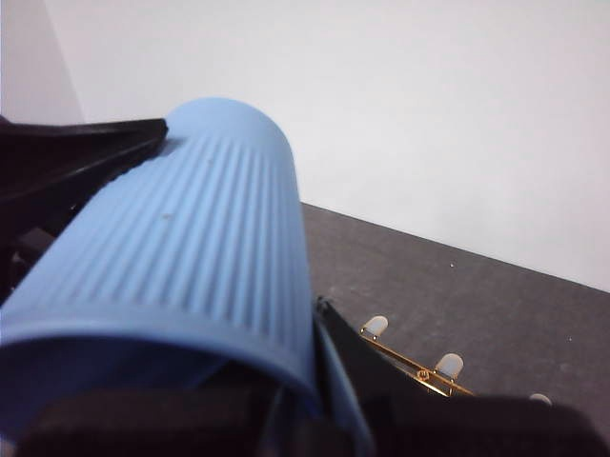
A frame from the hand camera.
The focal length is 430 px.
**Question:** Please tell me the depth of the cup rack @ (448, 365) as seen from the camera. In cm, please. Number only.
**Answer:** 40.5

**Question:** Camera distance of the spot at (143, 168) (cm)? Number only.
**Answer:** 12.5

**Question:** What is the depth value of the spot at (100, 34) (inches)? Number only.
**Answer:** 41.4

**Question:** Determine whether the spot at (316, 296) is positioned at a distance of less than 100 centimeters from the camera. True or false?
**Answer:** True

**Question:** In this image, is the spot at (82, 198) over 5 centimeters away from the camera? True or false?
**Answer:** True

